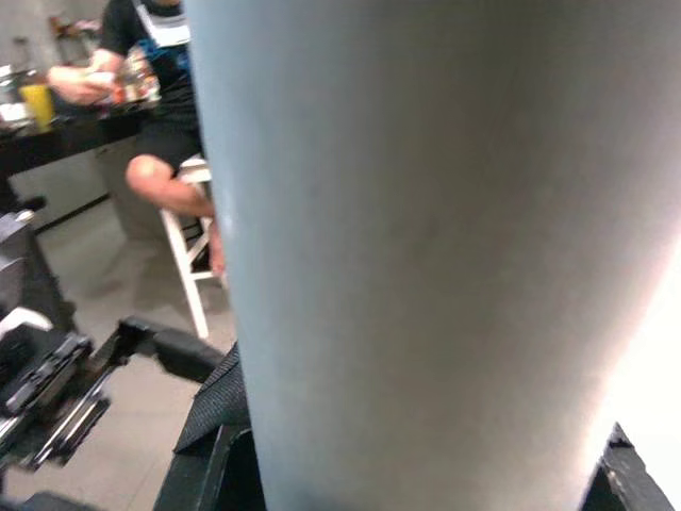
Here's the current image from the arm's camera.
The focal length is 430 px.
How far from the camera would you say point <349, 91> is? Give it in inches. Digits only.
1.5
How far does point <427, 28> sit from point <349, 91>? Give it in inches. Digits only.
0.3
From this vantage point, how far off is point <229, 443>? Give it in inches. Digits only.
2.5
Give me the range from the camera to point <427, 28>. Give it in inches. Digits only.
1.4
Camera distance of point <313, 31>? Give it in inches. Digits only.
1.5
